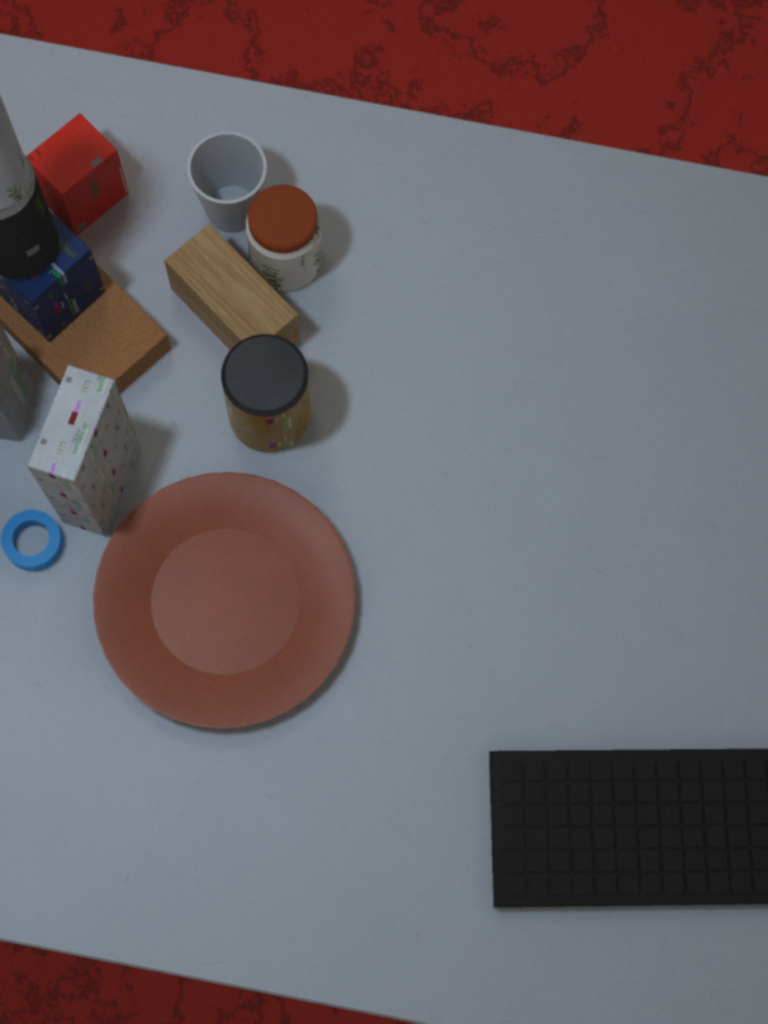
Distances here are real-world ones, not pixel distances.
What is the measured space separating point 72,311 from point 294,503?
0.259 metres

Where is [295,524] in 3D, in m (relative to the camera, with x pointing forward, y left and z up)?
(1.431, 0.078, -0.011)

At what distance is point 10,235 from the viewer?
4.182 ft

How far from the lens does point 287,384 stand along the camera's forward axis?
1362 mm

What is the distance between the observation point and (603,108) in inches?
93.89

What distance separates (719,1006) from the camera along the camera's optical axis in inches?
52.98

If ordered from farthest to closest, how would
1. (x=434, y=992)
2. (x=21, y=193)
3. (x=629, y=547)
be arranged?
(x=629, y=547) > (x=434, y=992) > (x=21, y=193)

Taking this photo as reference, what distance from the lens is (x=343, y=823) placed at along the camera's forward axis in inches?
54.18

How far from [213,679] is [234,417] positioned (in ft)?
0.745

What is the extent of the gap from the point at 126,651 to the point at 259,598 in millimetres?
124

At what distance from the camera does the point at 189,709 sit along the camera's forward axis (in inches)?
54.44

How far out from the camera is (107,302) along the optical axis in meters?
1.455

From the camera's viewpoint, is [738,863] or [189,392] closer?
[738,863]

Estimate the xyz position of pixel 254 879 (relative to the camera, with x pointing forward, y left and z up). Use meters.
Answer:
(1.362, 0.109, -0.309)

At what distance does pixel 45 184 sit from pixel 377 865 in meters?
0.668

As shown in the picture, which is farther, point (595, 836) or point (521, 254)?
point (521, 254)

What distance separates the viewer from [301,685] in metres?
1.391
